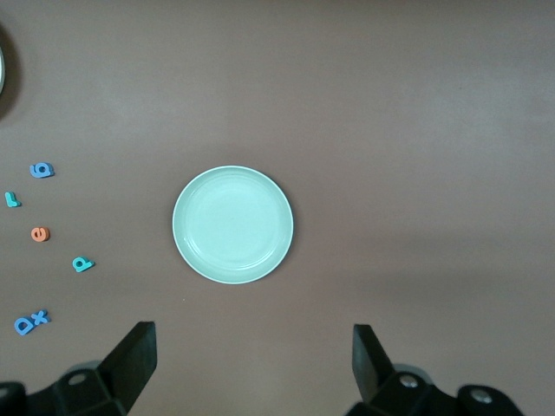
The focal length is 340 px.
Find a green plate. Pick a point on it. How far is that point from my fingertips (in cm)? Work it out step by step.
Where the fingertips would meet: pixel (257, 331), depth: about 16.4 cm
Green plate: pixel (231, 211), depth: about 56.9 cm
Forward = object depth - fingertip depth = 56.9 - 16.4 = 40.5 cm
Right of the fingertips: about -7.0 cm
Down from the fingertips: about -5.5 cm
Distance = sqrt(forward^2 + right^2 + down^2) = sqrt(40.5^2 + (-7.0)^2 + (-5.5)^2) = 41.5 cm
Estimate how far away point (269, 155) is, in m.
0.559
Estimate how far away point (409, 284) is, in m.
0.586
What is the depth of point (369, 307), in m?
0.593
